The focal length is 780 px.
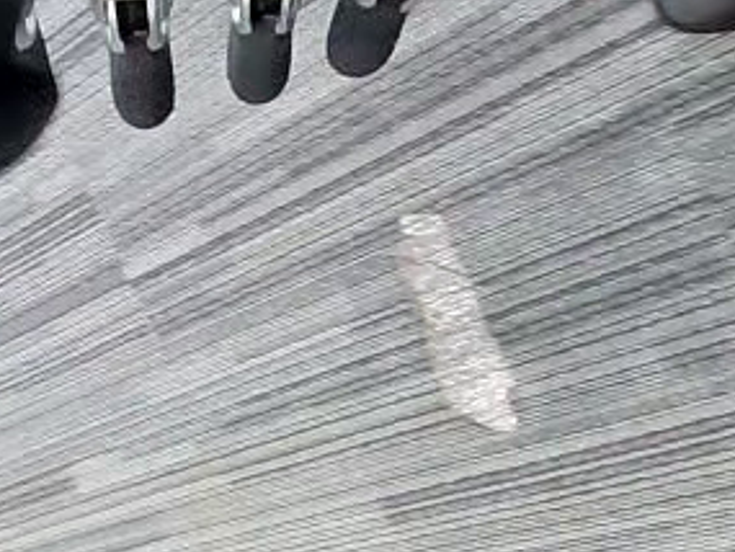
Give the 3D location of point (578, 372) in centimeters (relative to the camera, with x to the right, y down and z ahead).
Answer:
(16.2, 7.7, 69.1)

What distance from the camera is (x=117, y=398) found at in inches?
31.05

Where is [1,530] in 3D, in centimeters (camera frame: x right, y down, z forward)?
(-43.2, 30.8, 86.9)

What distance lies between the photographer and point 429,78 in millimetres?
651

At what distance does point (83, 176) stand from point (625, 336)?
19.38 inches

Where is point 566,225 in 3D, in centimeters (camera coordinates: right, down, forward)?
(14.8, -4.0, 66.5)

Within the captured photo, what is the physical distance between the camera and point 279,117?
0.67 metres

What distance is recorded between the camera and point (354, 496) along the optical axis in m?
0.76

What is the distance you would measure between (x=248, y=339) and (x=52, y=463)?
29.4cm

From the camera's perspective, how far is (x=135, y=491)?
0.81 meters

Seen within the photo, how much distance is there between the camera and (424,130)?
0.66m

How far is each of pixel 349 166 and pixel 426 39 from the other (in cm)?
11.9

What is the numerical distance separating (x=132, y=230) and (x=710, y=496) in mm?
531

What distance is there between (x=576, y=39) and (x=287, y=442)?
427mm

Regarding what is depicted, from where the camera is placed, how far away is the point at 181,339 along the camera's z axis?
756 millimetres

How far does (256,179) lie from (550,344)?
27.9cm

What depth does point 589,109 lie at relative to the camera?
0.64 m

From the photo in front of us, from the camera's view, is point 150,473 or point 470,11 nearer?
point 470,11

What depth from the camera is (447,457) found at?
0.74 meters
